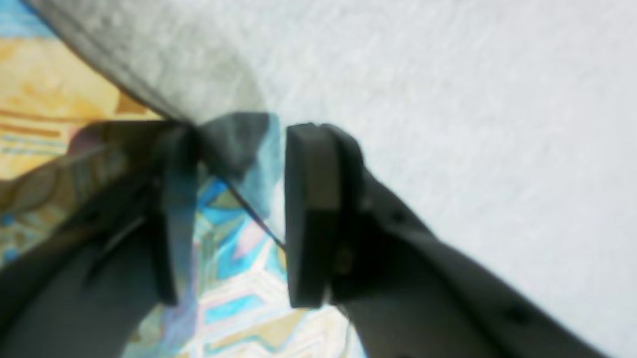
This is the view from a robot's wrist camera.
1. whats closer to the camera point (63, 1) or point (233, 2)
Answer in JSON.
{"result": "point (63, 1)"}
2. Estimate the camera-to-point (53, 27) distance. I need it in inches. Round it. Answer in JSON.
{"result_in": 3}
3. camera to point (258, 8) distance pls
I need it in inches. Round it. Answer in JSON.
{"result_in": 4}
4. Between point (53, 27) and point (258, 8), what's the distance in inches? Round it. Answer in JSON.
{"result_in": 2}
